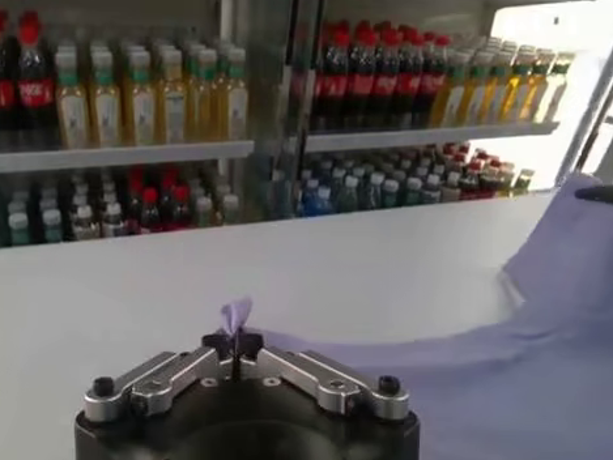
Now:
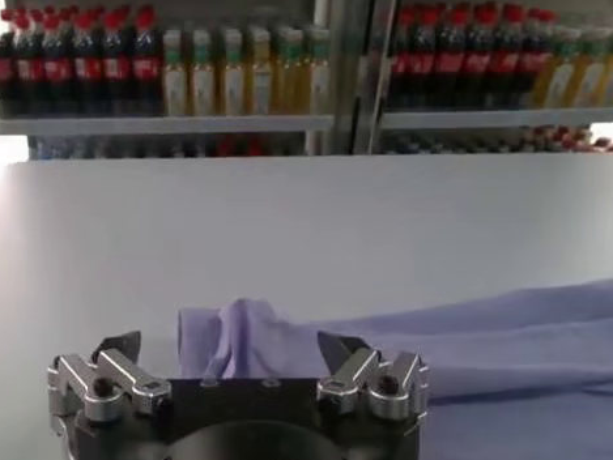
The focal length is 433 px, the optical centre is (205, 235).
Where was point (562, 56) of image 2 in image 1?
[455, 79]
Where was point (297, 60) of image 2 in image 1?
[212, 82]
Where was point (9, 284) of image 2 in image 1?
out of view
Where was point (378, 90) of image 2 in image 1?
[300, 115]
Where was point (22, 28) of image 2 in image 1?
out of view
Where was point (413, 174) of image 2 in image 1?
[391, 244]
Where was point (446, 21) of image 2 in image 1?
[355, 42]
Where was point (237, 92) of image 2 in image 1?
[147, 118]
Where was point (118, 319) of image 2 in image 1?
out of view
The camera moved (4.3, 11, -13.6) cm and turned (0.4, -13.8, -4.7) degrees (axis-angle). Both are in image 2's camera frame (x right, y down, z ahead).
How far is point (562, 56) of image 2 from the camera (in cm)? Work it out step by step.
Match in image 1: (455, 79)
Lens distortion: small
With the camera's turn undone = (455, 79) rotated by (-0.4, 13.8, 4.7) degrees = (635, 81)
Shift in x = 635 - 562 = 73 px
Pixels from centre = 635 - 205 = 430 px
Depth = (focal length * move right - pixels from centre * move ahead) / shift = (433 * 4.3 - 430 * (-13.6)) / 73 = (1861.9 - (-5848)) / 73 = 7709.9 / 73 = 105.6 cm
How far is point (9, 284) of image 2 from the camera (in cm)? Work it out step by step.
Match in image 1: out of view, so can't triangulate
Depth by eye: about 34.5 cm
